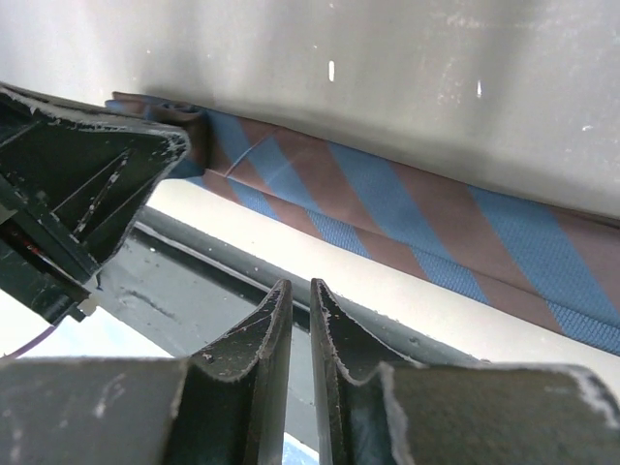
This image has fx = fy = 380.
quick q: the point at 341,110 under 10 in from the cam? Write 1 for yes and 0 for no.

1

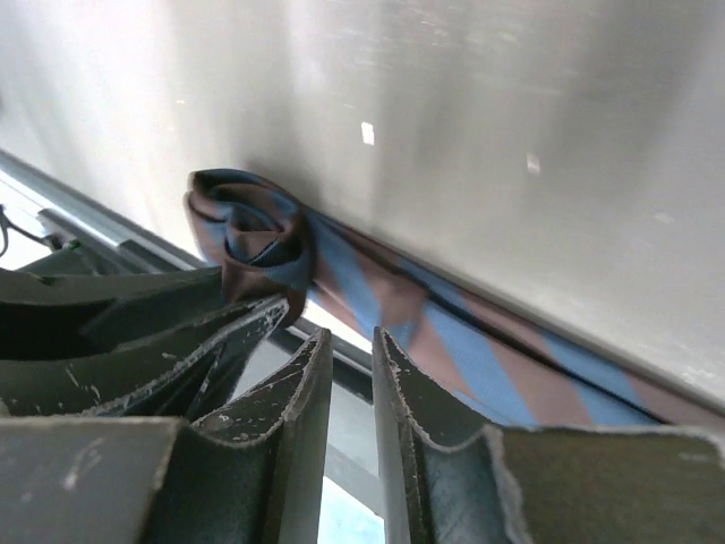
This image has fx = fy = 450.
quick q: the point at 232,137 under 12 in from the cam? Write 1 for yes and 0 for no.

1

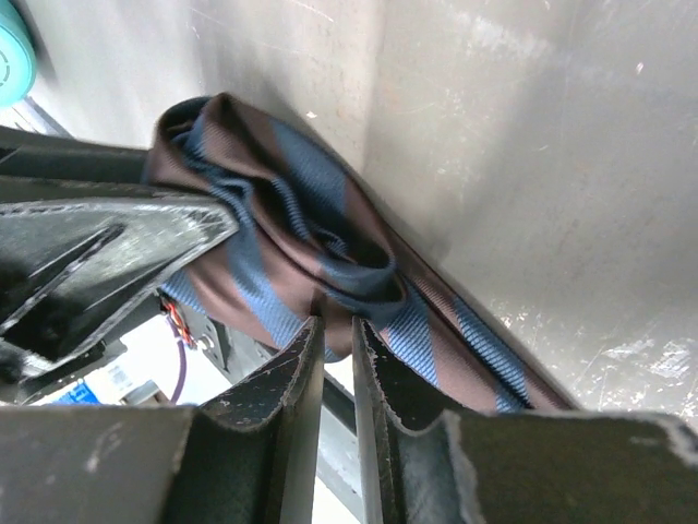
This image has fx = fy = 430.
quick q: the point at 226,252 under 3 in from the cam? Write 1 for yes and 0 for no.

0

